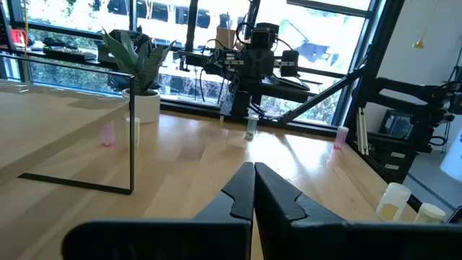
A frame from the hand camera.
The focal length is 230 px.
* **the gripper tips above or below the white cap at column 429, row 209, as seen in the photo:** above
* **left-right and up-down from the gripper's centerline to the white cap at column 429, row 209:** right 28 cm and down 17 cm
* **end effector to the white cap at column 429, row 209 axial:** 18 cm
